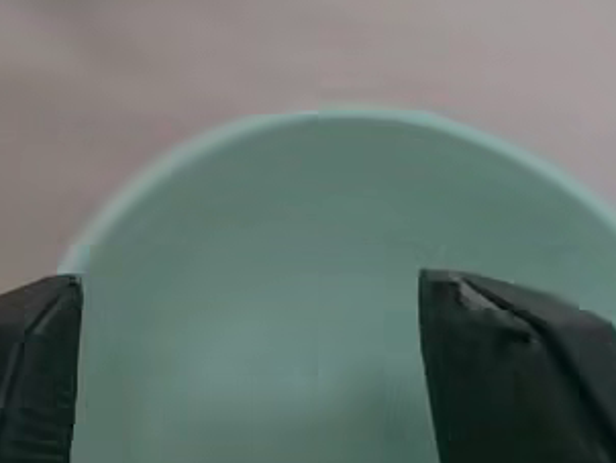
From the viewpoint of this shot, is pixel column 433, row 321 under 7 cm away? no
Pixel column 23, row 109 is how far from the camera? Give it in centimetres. 23.8 cm
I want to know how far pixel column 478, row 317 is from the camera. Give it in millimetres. 89 mm
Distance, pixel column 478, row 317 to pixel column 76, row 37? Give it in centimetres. 21.4 cm
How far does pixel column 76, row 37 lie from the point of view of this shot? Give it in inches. 10.4 in
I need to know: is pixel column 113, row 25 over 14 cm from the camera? yes
